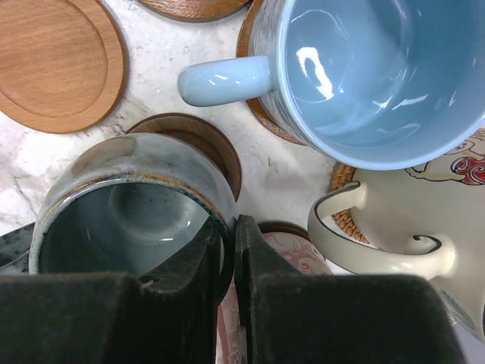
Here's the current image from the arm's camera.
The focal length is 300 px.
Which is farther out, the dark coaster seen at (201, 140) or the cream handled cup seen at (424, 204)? the dark coaster
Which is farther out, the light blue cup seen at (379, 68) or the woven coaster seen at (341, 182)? the woven coaster
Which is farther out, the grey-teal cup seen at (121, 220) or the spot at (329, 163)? the spot at (329, 163)
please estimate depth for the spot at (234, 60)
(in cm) ~11.5 cm
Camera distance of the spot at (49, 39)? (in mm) ~171 mm
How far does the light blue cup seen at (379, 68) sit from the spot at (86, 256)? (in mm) ~196 mm
